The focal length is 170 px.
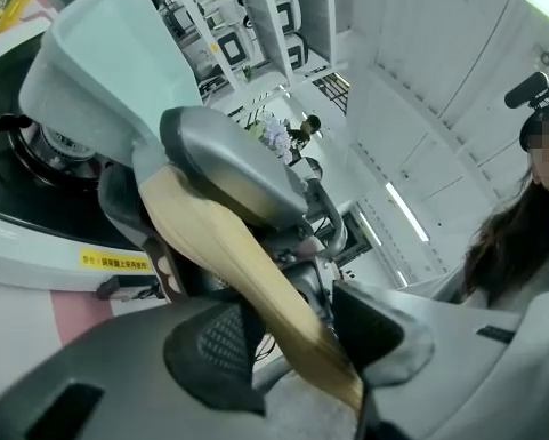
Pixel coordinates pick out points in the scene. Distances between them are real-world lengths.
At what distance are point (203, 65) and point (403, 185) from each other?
4.69 metres

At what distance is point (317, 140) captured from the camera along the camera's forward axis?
4.38 meters

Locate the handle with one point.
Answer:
(244, 274)

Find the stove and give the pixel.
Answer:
(6, 182)

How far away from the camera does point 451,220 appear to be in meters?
1.77

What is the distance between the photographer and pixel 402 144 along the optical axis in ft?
6.71

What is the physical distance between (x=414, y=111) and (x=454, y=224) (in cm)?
177.5

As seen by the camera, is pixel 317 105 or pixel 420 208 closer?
pixel 420 208

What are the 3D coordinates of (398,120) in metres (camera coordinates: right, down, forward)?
(1.748, -1.410, 1.817)

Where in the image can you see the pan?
(109, 32)

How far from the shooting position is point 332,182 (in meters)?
4.27

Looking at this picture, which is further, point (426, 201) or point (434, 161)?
point (426, 201)

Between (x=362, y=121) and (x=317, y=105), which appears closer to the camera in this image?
(x=362, y=121)

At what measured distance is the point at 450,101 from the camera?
3.051 ft

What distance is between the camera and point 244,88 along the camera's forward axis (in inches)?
55.57

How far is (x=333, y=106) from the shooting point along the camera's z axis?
353.2 cm

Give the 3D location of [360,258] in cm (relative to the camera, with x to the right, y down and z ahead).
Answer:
(245.6, 118.7, 461.7)

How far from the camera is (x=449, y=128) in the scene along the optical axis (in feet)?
3.70

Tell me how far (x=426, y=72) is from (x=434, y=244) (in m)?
2.91

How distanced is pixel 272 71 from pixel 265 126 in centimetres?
151.5
